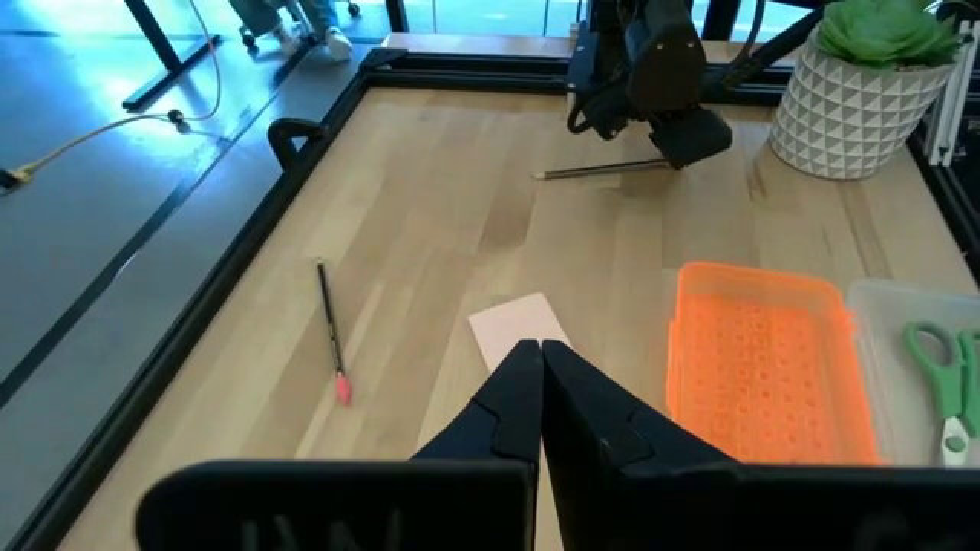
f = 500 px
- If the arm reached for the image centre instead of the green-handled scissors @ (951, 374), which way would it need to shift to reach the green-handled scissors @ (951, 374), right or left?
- Right.
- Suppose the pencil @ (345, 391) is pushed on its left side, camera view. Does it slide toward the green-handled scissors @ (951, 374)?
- Yes.
